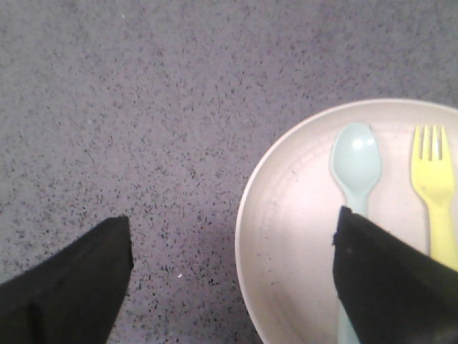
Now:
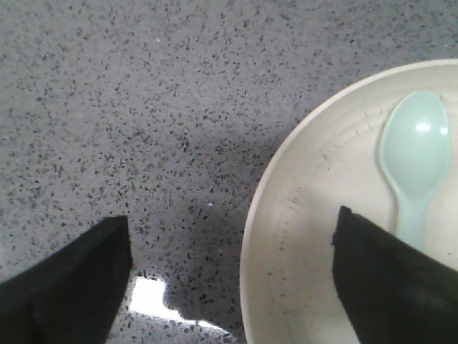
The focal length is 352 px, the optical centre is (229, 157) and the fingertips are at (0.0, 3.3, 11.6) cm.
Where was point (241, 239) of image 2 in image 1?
[235, 231]
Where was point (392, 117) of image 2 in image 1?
[337, 142]
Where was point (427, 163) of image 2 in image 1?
[364, 170]
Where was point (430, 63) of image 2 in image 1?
[358, 103]
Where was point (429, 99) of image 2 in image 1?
[361, 128]
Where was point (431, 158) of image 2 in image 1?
[367, 167]
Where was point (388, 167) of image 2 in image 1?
[338, 175]
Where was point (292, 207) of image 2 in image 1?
[272, 208]
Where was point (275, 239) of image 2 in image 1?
[261, 230]
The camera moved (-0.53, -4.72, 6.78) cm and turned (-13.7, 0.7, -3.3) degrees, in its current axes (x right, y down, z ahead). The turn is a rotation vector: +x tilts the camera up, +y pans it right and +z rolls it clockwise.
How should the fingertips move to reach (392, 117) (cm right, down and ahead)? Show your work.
Match in image 1: (337, 142)
Lens distortion: small
Corrected for the turn = (337, 142) rotated by (13.7, -0.7, 3.3) degrees = (339, 62)
Parallax in y = 62 - 117 = -55 px
Pixels from centre = 62 - 157 = -95 px
Depth = (focal length * move down - pixels from centre * move ahead) / parallax = (352 * (-4.72) - (-95) * 6.78) / (-55) = (-1661.44 - (-644.1)) / (-55) = -1017.34 / (-55) = 18.5 cm
Right of the camera = (x - centre x) * depth / focal length = (392 - 229) * 18.5 / 352 = 8.6 cm
Down from the camera = (y - centre y) * depth / focal length = (117 - 157) * 18.5 / 352 = -2.1 cm
From the fingertips = (right, down, depth) - fingertips = (8.6, -2.1, 18.5) - (0.0, 3.3, 11.6) = (8.6, -5.4, 6.9) cm
Between the fingers? no
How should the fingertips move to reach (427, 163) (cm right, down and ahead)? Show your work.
Match in image 1: (364, 170)
Lens distortion: small
Corrected for the turn = (364, 170) rotated by (13.7, -0.7, 3.3) degrees = (363, 93)
Parallax in y = 93 - 163 = -70 px
Pixels from centre = 93 - 157 = -64 px
Depth = (focal length * move down - pixels from centre * move ahead) / parallax = (352 * (-4.72) - (-64) * 6.78) / (-70) = (-1661.44 - (-433.92)) / (-70) = -1227.52 / (-70) = 17.5 cm
Right of the camera = (x - centre x) * depth / focal length = (427 - 229) * 17.5 / 352 = 9.8 cm
Down from the camera = (y - centre y) * depth / focal length = (163 - 157) * 17.5 / 352 = 0.3 cm
From the fingertips = (right, down, depth) - fingertips = (9.8, 0.3, 17.5) - (0.0, 3.3, 11.6) = (9.8, -3.0, 5.9) cm
Between the fingers? no
